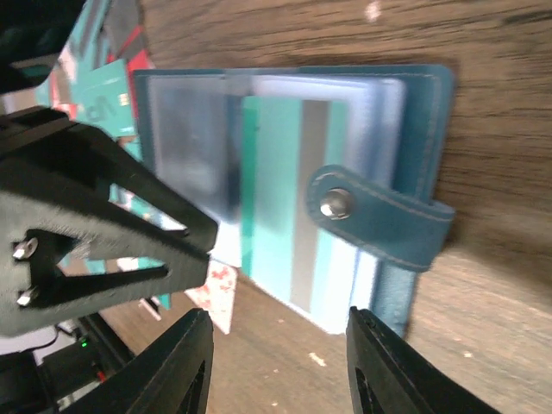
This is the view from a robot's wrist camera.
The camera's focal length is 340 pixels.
<question>What's the distance from my viewpoint to the spot at <101, 150>? A rough figure will do.</question>
<answer>About 6 inches.</answer>
<question>How far is the spot at <174, 307> from me, looking through this camera? A rough figure will do.</question>
<answer>About 11 inches.</answer>
<question>How far away does the blue-teal cover at <427, 112> sit from the point where this was shot? A rough figure will do.</question>
<answer>About 4 inches.</answer>
